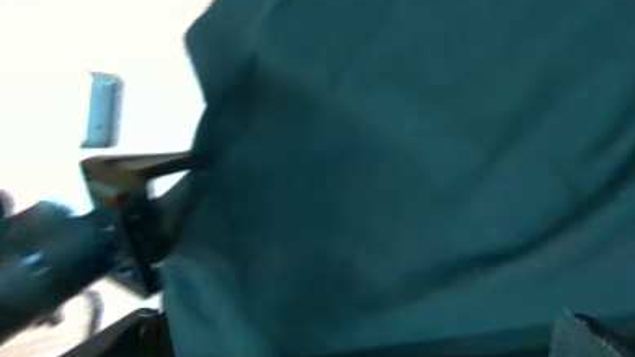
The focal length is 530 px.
Along the camera's viewing axis, the spot at pixel (322, 343) is 35.3 centimetres out.
Measured from the camera, the spot at pixel (484, 49) is 29.6 centimetres away.
The distance between the camera and the spot at pixel (182, 175) comes out to 38.3 centimetres.
